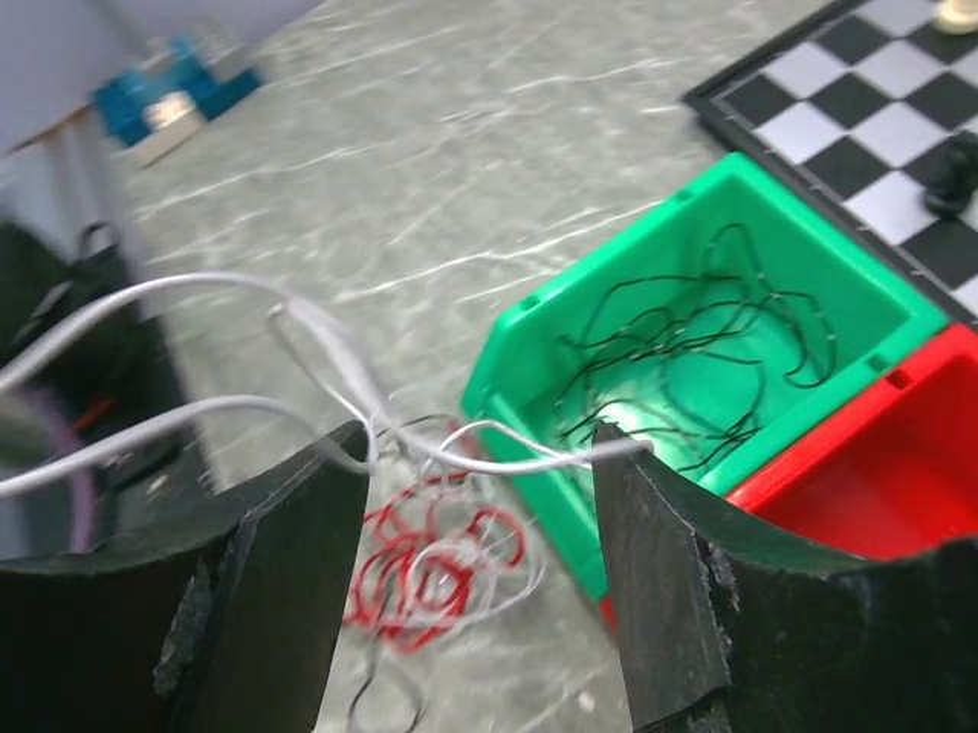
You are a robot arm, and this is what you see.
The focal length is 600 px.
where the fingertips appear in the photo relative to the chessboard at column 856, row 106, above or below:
below
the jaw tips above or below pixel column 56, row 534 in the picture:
above
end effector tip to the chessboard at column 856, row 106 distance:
0.338m
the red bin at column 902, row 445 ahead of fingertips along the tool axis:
0.072m
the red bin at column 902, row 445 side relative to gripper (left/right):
right
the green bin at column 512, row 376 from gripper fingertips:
0.157m
